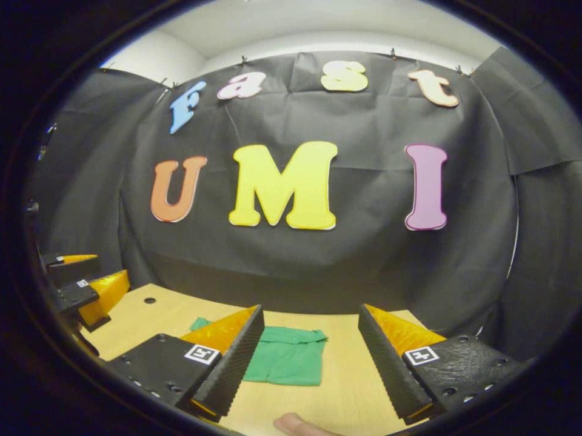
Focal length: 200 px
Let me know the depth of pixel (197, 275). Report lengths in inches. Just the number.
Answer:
25.4
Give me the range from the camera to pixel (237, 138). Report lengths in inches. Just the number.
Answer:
25.7
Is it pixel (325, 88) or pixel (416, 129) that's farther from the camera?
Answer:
pixel (325, 88)
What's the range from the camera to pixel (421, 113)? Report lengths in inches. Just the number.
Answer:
20.0
